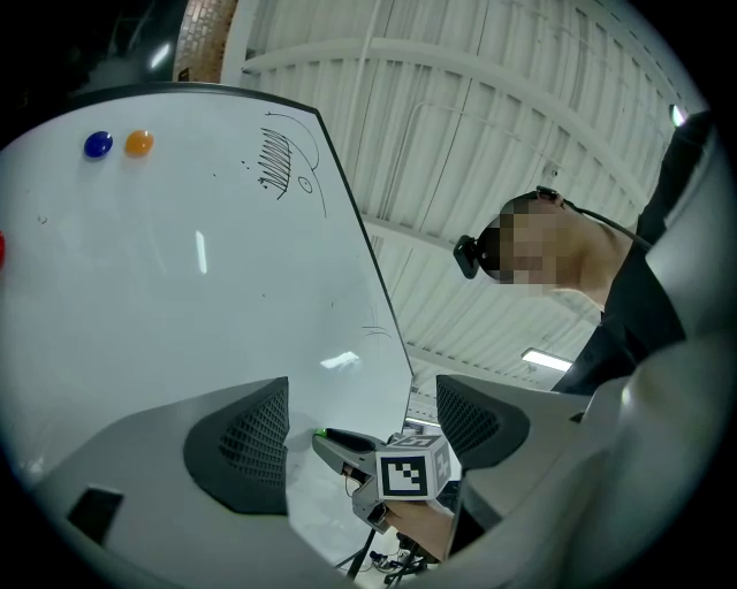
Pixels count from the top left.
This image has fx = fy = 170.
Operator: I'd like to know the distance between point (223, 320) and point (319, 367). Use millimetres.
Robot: About 173mm.
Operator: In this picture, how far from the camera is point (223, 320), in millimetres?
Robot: About 152mm.
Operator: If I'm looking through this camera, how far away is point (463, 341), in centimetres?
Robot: About 227.4cm.
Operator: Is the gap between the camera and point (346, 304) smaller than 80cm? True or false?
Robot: True.
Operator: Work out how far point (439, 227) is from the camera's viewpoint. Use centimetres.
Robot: About 143.6cm.
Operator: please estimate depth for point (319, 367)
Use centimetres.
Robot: About 27.6cm.
